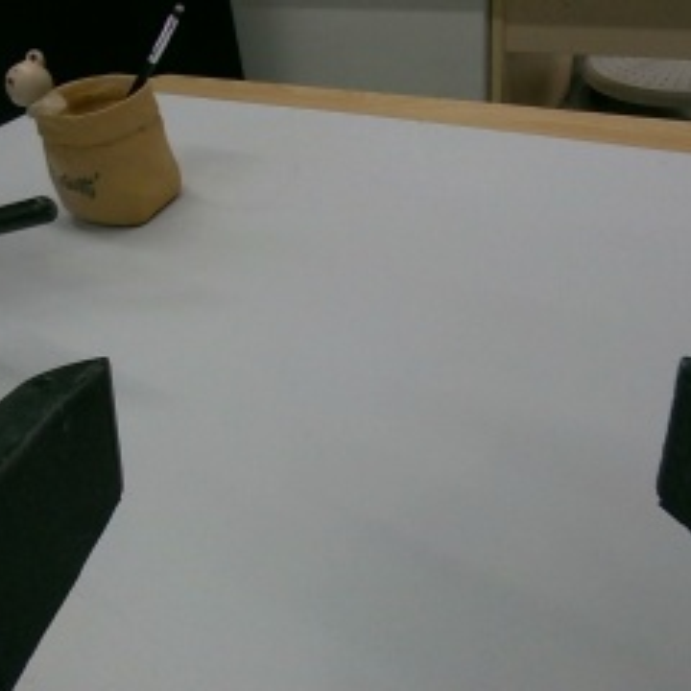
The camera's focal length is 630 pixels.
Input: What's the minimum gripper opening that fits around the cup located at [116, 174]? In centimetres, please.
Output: That'd be about 7.6 centimeters.
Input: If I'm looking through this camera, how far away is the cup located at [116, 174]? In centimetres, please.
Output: I'd estimate 38.8 centimeters.
